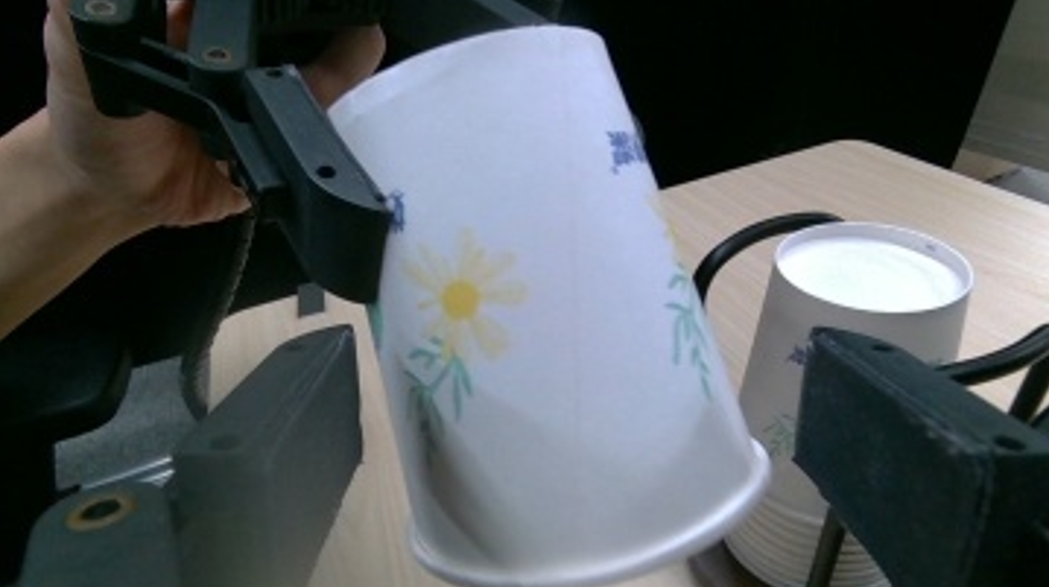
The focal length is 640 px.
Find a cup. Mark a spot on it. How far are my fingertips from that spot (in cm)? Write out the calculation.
Where the fingertips would meet: pixel (571, 360), depth ≈ 11.2 cm
Cup: pixel (585, 462), depth ≈ 8.3 cm
Ahead = object depth − fingertip depth = 8.3 − 11.2 = -2.9 cm
Right of the fingertips ≈ 0.0 cm
Down from the fingertips ≈ 1.2 cm
Straight-line distance = √(ahead² + right² + down²) = √((-2.9)² + 0.0² + 1.2²) = 3.1 cm
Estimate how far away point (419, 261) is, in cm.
8.7
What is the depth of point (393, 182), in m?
0.088
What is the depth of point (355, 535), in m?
0.294
